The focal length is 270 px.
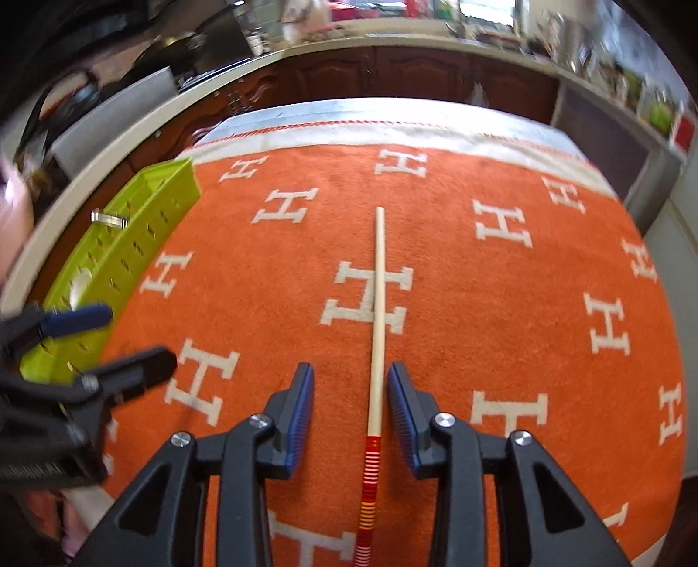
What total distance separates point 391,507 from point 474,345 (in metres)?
0.092

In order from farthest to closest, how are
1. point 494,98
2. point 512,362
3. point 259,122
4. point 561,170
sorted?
1. point 494,98
2. point 259,122
3. point 561,170
4. point 512,362

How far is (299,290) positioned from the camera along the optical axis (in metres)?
0.160

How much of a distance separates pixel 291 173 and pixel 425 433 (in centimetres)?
24.4

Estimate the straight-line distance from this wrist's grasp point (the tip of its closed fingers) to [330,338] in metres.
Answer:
0.024

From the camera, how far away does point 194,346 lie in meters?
0.148

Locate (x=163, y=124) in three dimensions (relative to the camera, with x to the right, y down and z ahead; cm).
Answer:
(-38.1, -35.9, 35.4)

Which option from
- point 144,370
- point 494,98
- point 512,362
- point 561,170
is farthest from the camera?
point 494,98

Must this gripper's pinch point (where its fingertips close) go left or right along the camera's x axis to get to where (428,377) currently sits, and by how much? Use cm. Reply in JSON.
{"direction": "right", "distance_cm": 3.8}

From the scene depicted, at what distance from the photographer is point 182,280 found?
180 millimetres

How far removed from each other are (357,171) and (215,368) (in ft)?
0.644

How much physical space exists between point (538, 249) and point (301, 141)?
0.273m

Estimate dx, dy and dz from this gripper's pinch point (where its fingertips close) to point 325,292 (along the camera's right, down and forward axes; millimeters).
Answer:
(-16, -41, 28)

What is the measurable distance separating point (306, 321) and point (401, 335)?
53 millimetres

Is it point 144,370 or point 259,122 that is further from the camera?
point 259,122

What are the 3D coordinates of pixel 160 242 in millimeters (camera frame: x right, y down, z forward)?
(-182, -56, 206)

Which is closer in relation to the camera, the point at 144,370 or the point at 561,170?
the point at 144,370

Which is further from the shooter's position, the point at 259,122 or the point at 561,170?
the point at 259,122

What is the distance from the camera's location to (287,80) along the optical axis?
0.778m

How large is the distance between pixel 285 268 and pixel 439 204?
124 mm

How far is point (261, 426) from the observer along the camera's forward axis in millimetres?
75

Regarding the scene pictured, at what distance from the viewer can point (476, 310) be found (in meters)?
0.140

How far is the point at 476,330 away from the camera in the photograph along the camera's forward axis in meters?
0.134

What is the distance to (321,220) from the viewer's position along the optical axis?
0.626 ft

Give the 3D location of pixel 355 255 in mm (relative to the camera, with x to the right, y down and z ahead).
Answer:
(3, -29, 169)

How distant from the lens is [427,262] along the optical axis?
16.1cm

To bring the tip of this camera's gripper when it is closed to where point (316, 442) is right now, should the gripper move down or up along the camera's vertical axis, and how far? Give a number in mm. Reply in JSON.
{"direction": "down", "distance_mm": 31}
